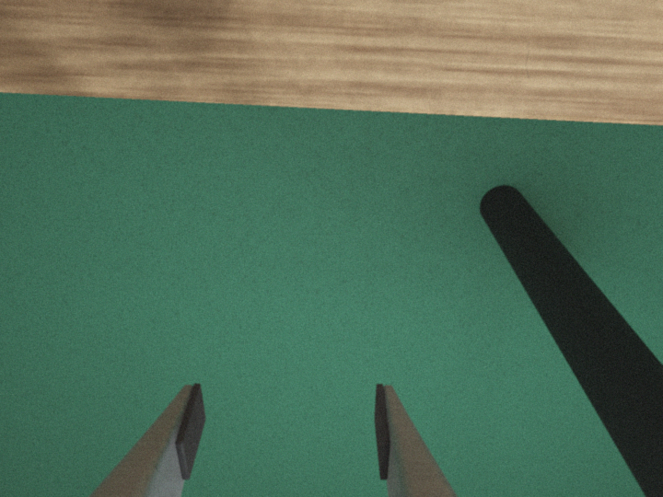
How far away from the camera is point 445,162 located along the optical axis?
1042 millimetres

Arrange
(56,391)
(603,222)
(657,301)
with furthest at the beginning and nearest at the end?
1. (56,391)
2. (657,301)
3. (603,222)

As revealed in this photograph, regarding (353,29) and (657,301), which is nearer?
(353,29)

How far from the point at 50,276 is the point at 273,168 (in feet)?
1.922

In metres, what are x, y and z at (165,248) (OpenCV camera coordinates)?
(-0.366, -0.001, 1.144)

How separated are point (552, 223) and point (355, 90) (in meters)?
1.038

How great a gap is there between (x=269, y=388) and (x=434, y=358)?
1.392ft

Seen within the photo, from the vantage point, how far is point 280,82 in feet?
0.549

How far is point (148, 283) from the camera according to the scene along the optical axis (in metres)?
1.188

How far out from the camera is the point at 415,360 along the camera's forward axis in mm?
1277

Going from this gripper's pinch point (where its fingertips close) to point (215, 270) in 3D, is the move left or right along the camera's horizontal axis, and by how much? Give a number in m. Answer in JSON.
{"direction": "left", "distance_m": 0.251}

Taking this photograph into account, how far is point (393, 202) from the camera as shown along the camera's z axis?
108.4cm

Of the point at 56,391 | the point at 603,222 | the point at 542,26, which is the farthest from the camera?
the point at 56,391

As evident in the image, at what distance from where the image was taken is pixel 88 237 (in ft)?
3.726

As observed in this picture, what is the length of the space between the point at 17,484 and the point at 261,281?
1035 millimetres

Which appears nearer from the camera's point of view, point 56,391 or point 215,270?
point 215,270

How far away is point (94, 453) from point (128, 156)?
89.4 centimetres

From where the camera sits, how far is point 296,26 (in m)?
0.159

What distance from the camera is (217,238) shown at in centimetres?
113.1

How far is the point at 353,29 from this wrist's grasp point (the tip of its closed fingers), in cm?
11.1

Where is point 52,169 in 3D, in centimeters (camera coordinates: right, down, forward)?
(-57.1, -16.1, 106.4)

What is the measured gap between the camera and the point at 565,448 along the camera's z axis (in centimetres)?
140.8

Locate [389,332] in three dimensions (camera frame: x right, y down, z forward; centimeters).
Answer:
(13.8, 20.1, 123.9)

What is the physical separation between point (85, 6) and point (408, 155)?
914mm

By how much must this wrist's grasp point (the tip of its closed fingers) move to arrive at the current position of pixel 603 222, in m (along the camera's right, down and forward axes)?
(0.586, -0.094, 0.964)

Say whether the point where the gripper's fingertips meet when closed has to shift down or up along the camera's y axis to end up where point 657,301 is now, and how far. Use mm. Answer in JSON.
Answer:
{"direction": "down", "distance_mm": 82}
